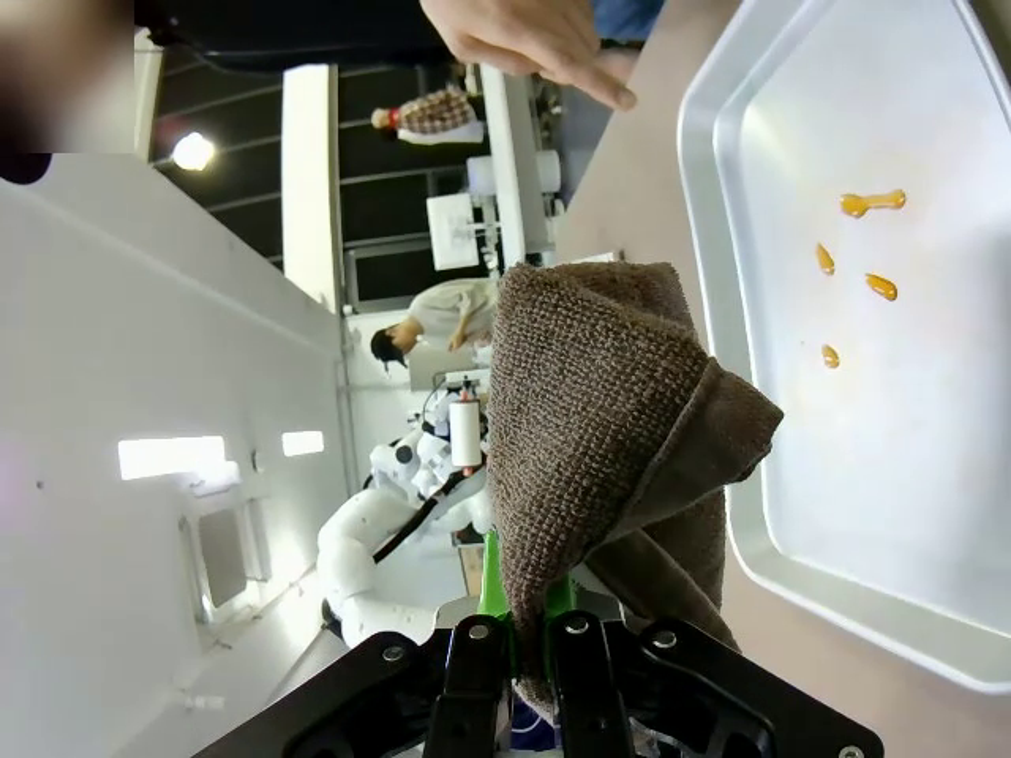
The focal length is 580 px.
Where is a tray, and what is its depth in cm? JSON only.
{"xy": [872, 520], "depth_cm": 26.7}
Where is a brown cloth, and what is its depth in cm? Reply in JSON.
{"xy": [623, 430], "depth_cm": 10.5}
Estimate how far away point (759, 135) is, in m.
0.334
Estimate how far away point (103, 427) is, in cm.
197.5
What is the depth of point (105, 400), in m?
2.007
